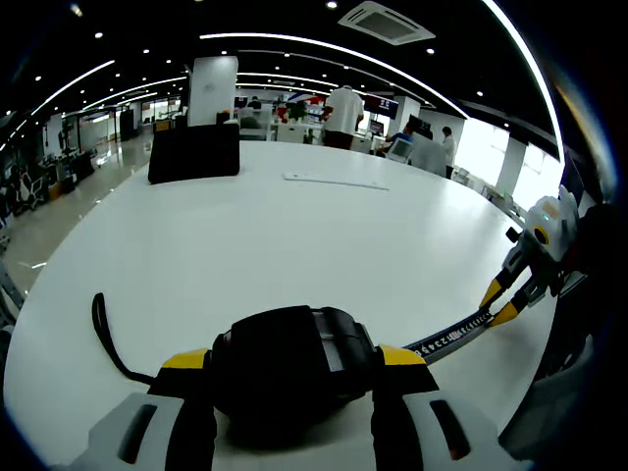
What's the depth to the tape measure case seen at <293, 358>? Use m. 0.07 m, roughly.
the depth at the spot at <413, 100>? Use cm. It's about 470 cm away.
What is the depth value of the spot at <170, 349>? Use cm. Somewhere near 12 cm.
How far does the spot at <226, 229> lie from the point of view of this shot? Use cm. I'd estimate 26 cm.
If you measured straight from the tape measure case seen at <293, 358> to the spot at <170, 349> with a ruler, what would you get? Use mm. It's about 125 mm.
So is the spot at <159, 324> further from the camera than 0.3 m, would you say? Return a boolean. False
